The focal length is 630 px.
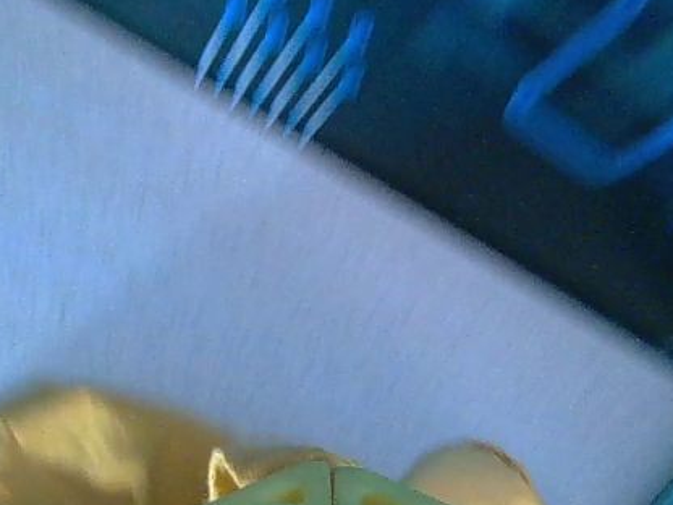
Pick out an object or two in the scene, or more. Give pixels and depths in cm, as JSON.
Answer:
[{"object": "t-shirt", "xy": [33, 483], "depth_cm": 34.7}]

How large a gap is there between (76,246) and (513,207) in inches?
15.79

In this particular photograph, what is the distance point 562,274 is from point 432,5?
0.341m

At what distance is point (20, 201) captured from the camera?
0.425 m

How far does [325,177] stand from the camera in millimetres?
590

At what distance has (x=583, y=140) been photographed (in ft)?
1.772

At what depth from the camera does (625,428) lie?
666mm

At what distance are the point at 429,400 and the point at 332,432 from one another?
0.105m

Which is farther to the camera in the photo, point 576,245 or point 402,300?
point 576,245

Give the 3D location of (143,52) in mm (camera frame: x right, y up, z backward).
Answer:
(-165, 170, -538)

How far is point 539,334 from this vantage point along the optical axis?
65.6 centimetres

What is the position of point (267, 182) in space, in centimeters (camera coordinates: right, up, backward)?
(-6.0, 6.1, -55.0)

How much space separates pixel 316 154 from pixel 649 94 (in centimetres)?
28.3

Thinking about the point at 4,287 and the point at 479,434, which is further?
the point at 479,434

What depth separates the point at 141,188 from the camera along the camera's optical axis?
18.91 inches

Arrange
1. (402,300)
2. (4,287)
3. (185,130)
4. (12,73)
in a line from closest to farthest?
(4,287) < (12,73) < (185,130) < (402,300)

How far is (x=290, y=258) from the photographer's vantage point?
527 mm

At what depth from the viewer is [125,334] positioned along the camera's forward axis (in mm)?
425
